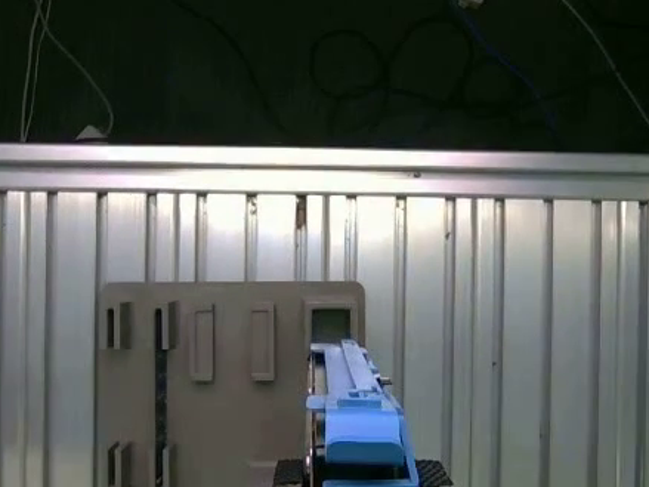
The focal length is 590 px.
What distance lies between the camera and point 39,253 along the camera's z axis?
46.4 cm

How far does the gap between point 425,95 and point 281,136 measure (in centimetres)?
33.5

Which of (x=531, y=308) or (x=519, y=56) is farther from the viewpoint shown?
(x=519, y=56)

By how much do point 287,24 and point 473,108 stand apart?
460 mm

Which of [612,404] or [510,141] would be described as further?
[510,141]

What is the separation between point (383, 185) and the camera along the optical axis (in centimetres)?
47.3

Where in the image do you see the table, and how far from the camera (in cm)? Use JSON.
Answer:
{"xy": [556, 345], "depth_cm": 47.4}

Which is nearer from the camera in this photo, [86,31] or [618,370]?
[618,370]

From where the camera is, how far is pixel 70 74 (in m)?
1.32

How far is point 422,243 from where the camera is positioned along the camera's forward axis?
18.67 inches

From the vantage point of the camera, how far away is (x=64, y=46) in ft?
4.35

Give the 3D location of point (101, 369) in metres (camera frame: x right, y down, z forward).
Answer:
(-0.175, 0.099, 0.455)

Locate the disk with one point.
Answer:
(357,388)

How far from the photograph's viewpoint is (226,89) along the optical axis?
1330 mm

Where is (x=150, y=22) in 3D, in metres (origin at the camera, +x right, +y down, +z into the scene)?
(-0.394, -0.498, 1.330)

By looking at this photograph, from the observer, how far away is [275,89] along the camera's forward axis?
52.36 inches

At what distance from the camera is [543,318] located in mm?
475

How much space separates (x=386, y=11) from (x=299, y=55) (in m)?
0.22

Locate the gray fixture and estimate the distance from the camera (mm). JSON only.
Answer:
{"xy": [216, 388], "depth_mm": 454}

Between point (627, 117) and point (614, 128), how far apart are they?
39mm
